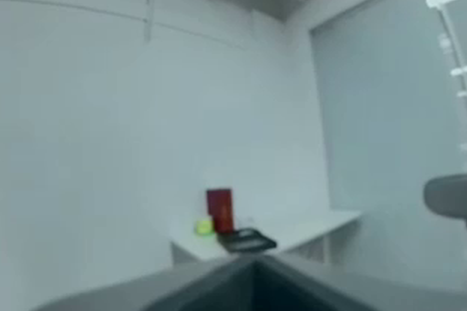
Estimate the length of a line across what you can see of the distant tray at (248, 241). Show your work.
Actual size ≈ 27.3 cm
Opposite edges: (218, 240), (274, 240)
Size in the image = 274 - 218 = 56 px
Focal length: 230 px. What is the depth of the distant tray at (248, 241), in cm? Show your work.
Distance = focal length × actual size / size in the image = 230 × 27.3 / 56 = 112.1 cm
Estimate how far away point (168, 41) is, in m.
1.389
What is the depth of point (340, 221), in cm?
132.6
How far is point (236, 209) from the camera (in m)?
1.542
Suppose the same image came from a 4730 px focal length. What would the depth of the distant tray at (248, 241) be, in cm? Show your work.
Distance = focal length × actual size / size in the image = 4730 × 27.3 / 56 = 2305.9 cm
